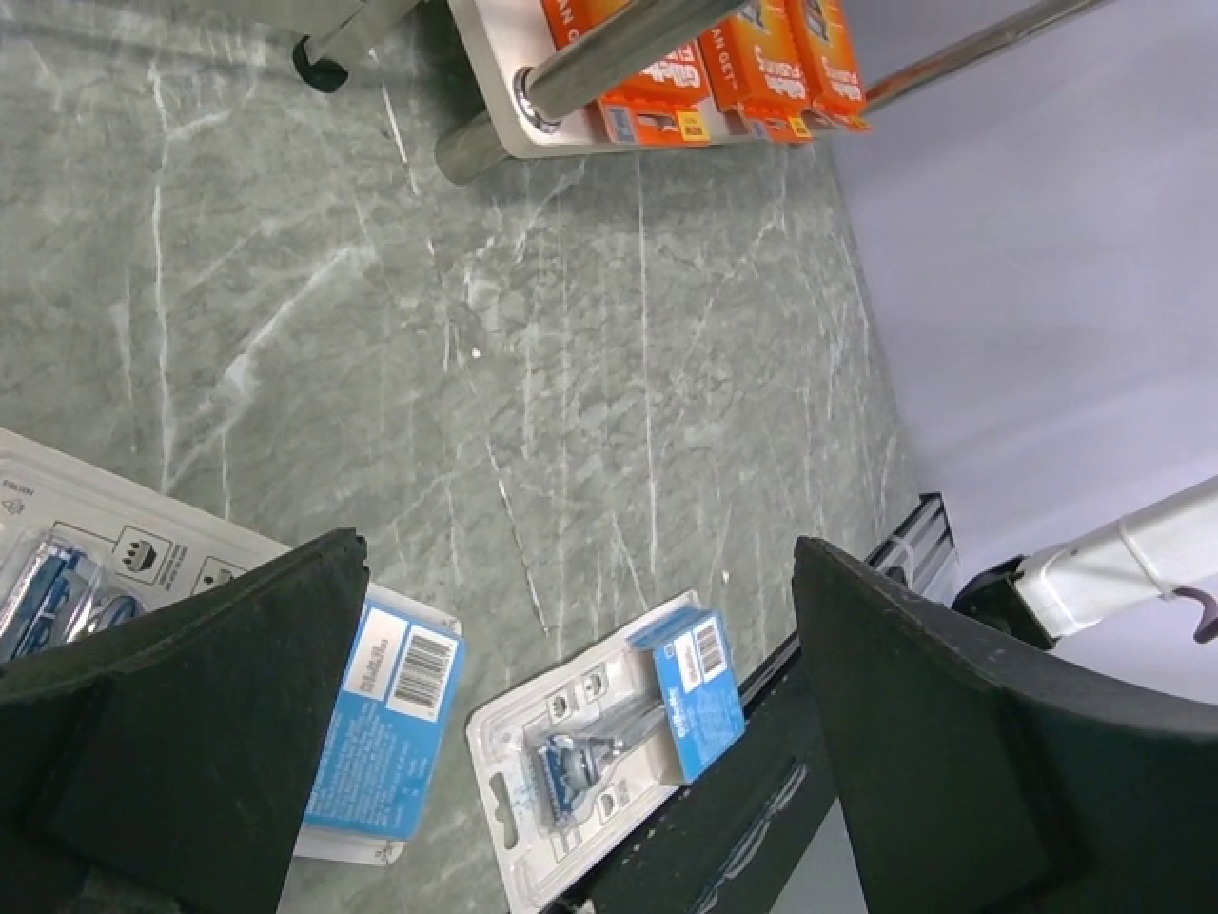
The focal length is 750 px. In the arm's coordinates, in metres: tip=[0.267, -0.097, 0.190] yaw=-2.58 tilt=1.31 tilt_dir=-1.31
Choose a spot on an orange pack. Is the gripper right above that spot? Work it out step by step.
Orange pack: pixel (649, 109)
Where the gripper would land: (220, 605)
Gap right in the picture ≈ 0.142 m
Gap up in the picture ≈ 0.263 m
Picture right, in the arm's axes = (cos(yaw), sin(yaw)) = (cos(-2.58), sin(-2.58)) = (-0.846, -0.533)
Picture up, in the arm's axes = (-sin(yaw), cos(yaw)) = (0.533, -0.846)
Move = gap right * picture right + gap up * picture up = 0.142 * (-0.846, -0.533) + 0.263 * (0.533, -0.846) = (0.020, -0.298) m
New position = tip + move = (0.267, -0.097) + (0.020, -0.298) = (0.287, -0.395) m
Distance to move = sqrt(0.020^2 + (-0.298)^2) = 0.299 m
Lined up (within 0.02 m)? 0.299 >= 0.02, so no
